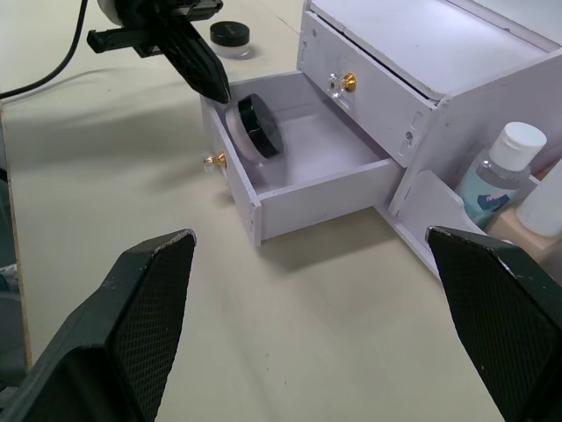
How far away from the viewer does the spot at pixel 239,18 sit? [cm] 52.9 cm.
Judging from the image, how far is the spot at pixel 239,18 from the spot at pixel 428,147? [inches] 16.9 in.
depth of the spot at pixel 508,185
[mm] 207 mm.
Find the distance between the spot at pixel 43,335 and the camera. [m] 0.211 m.
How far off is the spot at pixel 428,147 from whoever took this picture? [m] 0.223 m.
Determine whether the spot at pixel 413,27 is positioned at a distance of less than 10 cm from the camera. No.
